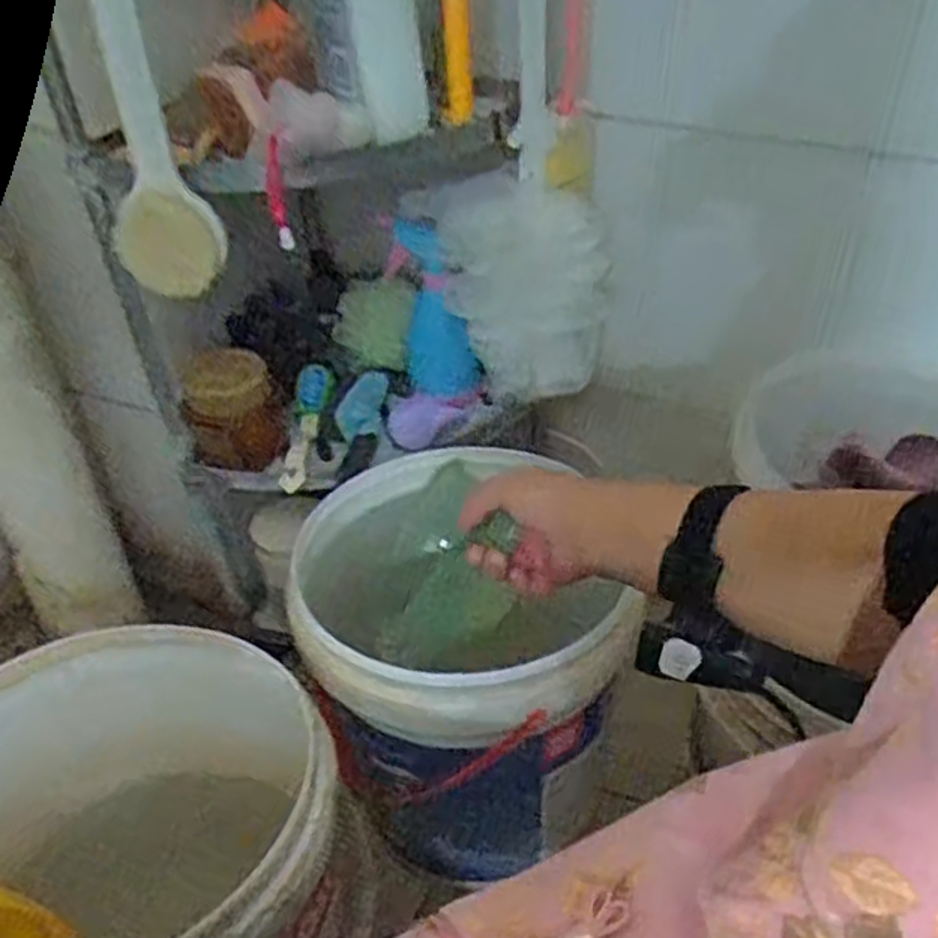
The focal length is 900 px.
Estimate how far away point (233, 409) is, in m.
0.890
